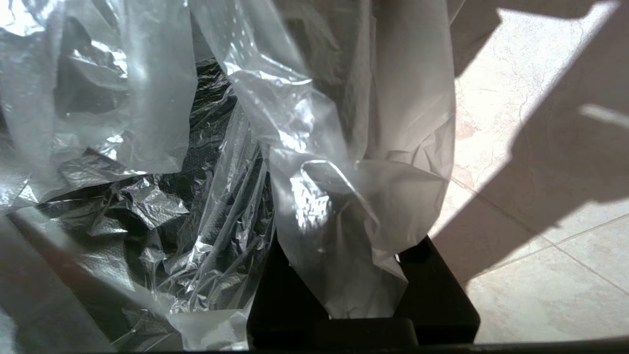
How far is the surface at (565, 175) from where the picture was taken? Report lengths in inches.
12.4 in
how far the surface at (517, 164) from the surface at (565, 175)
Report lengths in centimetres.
4.3 cm
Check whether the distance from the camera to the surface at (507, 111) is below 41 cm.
yep
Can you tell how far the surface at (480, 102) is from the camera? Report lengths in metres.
0.308 m
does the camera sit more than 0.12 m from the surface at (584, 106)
yep
